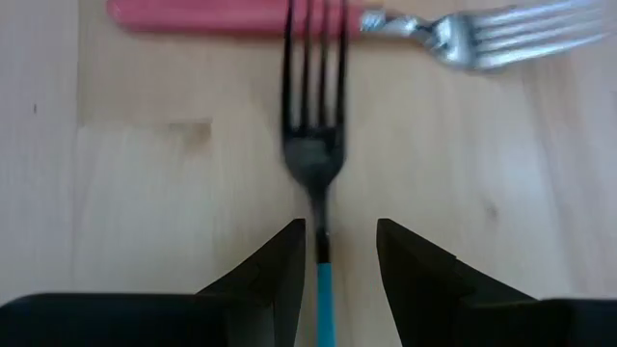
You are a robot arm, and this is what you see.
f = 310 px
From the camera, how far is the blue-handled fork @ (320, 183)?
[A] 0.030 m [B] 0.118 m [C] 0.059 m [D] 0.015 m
B

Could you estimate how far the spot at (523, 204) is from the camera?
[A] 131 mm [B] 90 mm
A

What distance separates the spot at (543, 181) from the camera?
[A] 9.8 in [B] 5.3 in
B

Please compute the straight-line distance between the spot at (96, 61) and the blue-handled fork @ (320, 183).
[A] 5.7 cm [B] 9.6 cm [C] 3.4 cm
B

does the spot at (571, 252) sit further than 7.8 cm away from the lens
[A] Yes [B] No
A

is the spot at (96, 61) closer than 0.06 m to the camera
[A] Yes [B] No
B

